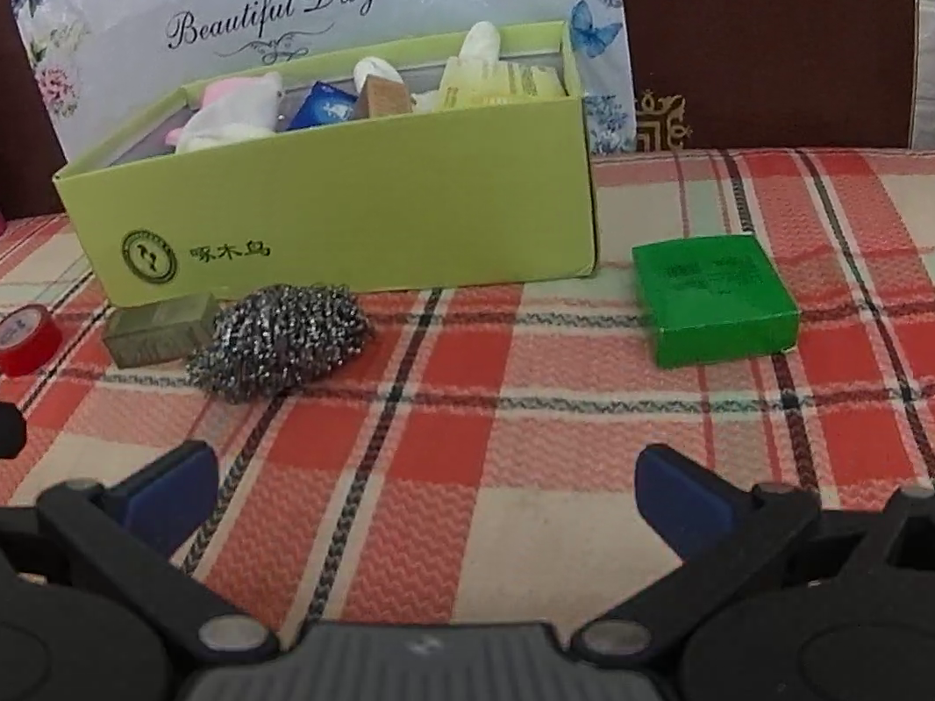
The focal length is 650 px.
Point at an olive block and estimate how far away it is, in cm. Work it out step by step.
Position in the image: (159, 330)
Opposite edges: (157, 302), (169, 361)
Span in the image = √((169 - 157)² + (361 - 302)²) = 60 px
Real span ≈ 2.9 cm
Distance = focal length · real span / span in the image = 650 · 2.9 / 60 = 31.4 cm
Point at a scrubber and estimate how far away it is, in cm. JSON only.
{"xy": [281, 339], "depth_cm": 25.3}
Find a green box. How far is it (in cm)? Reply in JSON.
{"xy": [712, 297], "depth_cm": 24.1}
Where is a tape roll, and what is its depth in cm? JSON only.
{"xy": [24, 341], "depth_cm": 32.2}
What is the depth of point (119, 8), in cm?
43.6
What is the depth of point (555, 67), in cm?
38.6
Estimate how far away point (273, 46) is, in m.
0.434
